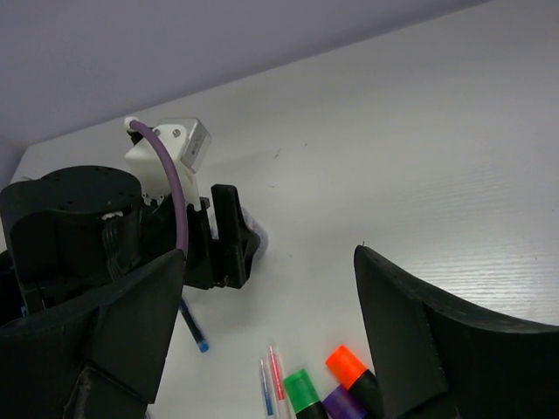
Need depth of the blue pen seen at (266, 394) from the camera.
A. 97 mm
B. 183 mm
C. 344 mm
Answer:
C
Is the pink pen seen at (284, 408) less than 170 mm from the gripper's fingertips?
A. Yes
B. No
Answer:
B
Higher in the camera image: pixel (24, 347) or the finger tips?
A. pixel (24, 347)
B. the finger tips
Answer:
B
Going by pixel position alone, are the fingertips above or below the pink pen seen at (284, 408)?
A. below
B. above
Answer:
B
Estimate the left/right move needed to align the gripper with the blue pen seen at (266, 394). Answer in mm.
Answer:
Left by 9 mm.
